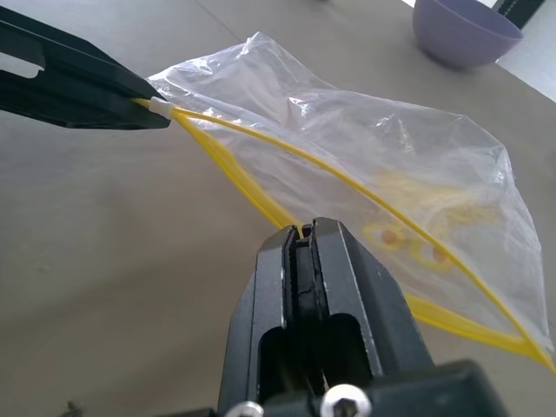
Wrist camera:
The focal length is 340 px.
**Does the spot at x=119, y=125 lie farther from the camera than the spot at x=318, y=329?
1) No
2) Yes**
2)

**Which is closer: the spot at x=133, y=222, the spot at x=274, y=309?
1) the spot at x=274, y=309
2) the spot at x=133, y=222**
1)

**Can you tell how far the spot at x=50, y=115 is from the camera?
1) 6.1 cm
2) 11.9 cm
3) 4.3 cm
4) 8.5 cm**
2)

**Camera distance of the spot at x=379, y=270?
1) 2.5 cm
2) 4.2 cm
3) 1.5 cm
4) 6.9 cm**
4)

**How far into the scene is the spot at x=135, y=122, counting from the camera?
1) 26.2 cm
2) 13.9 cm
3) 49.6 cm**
2)

